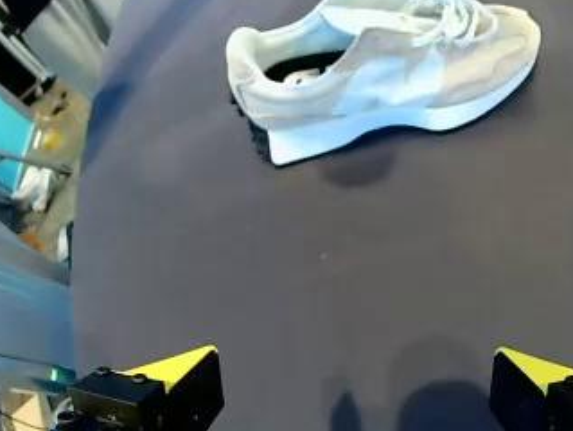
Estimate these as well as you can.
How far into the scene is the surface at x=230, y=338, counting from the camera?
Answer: Maybe 30.9 cm.
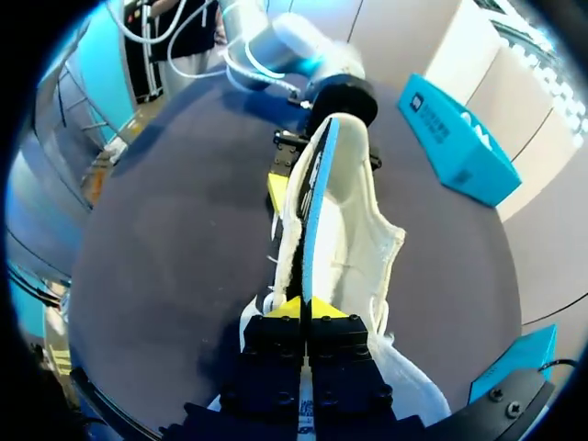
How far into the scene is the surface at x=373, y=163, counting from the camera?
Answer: Maybe 21.7 cm.
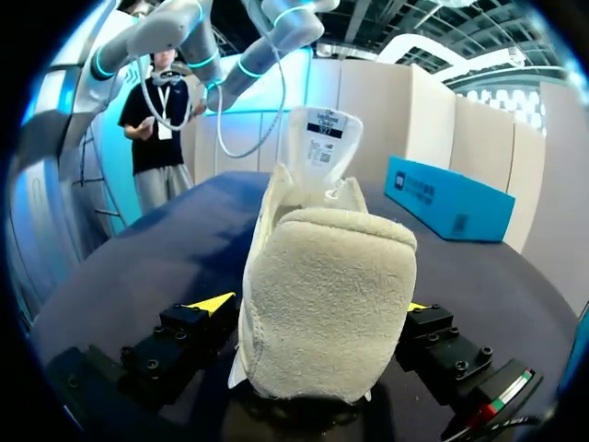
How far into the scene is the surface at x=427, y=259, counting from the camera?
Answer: Maybe 26.3 cm.
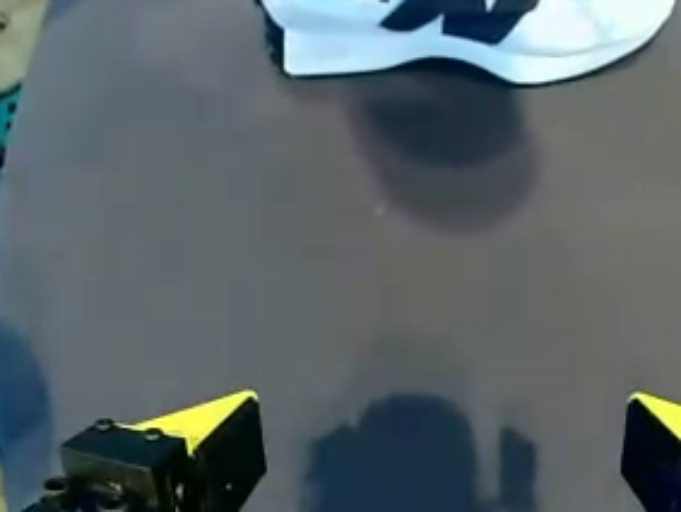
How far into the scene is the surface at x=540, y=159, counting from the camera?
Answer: Maybe 29.8 cm.
